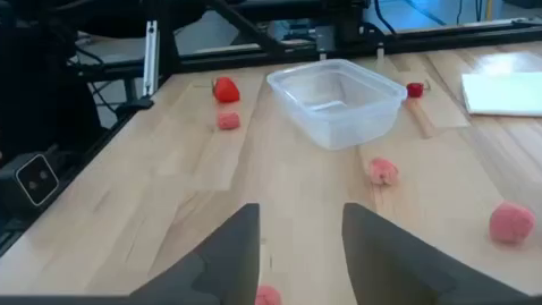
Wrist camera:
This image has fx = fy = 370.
**Question:** Does pixel <397, 90> fall at a range of less than 20cm from the camera? True or false?
**Answer:** False

**Question:** Can you see a wooden bench? True or false?
**Answer:** True

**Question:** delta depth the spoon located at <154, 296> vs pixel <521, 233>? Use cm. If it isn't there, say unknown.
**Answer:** unknown

**Question:** Pixel <101, 94> or pixel <421, 211>, which one's closer?
**Answer:** Pixel <421, 211>

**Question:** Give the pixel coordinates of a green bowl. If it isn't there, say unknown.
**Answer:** unknown

